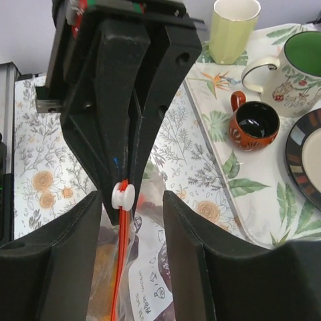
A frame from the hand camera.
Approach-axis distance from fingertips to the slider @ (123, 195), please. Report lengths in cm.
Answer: about 0.7 cm
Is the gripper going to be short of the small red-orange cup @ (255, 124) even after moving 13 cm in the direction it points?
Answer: yes
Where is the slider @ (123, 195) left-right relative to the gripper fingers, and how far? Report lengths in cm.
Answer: left 0.5 cm
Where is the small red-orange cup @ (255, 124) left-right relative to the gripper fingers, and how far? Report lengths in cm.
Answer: right 21.9 cm
